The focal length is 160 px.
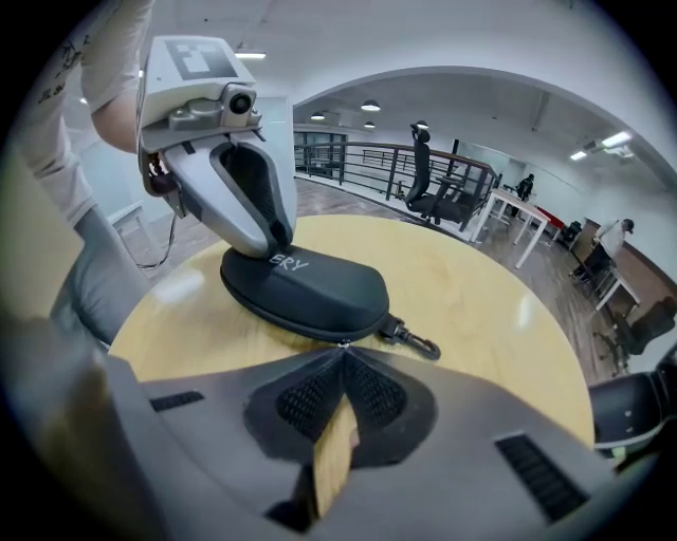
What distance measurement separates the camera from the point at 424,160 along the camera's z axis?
1.36 m

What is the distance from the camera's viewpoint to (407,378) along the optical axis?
0.06 m

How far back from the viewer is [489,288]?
0.18 m

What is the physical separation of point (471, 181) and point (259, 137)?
2.38 metres

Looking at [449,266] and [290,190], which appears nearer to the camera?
[290,190]

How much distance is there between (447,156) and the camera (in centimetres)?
154.1

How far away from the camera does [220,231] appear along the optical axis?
0.299 feet

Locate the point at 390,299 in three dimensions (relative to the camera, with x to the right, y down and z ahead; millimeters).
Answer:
(53, 36, 172)

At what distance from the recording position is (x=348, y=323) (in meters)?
0.11

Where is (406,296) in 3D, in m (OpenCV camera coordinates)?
(0.073, 0.034, 0.176)

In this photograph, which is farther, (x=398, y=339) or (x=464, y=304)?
(x=464, y=304)

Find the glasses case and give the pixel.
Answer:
[308,286]

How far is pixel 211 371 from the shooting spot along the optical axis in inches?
3.78

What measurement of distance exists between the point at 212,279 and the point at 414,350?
0.803 feet

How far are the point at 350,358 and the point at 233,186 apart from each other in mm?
141

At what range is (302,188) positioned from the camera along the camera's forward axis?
3253 millimetres

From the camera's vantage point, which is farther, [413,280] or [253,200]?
[413,280]

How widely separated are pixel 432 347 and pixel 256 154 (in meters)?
0.22
